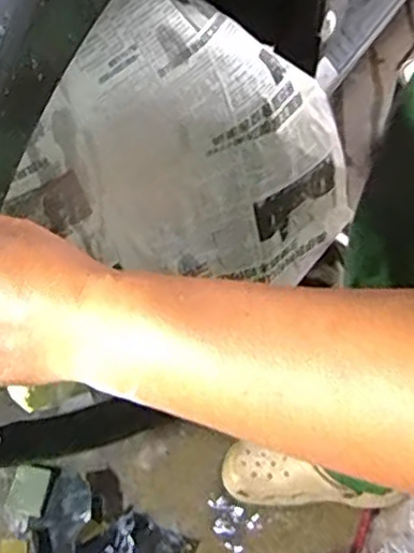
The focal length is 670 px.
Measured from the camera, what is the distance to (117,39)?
2.080 ft

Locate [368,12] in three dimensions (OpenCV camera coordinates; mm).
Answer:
(322, -534, 1373)

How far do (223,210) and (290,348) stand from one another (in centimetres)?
58.2

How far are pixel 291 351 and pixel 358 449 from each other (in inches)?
1.66

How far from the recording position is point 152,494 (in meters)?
1.145

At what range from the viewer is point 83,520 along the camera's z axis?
1.100 m

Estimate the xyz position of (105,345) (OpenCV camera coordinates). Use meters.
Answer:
(-0.048, 0.032, 0.316)

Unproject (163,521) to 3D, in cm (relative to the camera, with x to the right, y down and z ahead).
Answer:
(-7.4, 39.0, 112.5)

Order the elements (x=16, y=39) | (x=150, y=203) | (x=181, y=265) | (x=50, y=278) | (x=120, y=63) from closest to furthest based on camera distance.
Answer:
1. (x=50, y=278)
2. (x=16, y=39)
3. (x=120, y=63)
4. (x=150, y=203)
5. (x=181, y=265)

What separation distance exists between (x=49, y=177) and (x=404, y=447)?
49.2cm

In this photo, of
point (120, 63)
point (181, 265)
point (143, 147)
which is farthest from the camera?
point (181, 265)

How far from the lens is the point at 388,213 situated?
0.724 m

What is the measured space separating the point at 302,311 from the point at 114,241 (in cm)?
55.5

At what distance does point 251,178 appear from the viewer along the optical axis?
832 mm

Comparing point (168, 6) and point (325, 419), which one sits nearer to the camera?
point (325, 419)

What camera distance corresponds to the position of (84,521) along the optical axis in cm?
109.9

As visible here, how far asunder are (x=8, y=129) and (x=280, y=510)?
0.893 meters

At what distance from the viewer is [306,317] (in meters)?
0.285

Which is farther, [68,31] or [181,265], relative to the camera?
[181,265]

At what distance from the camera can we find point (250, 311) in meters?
0.295

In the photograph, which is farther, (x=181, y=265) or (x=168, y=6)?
(x=181, y=265)

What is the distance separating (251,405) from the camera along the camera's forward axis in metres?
0.287

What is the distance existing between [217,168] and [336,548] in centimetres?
65.2
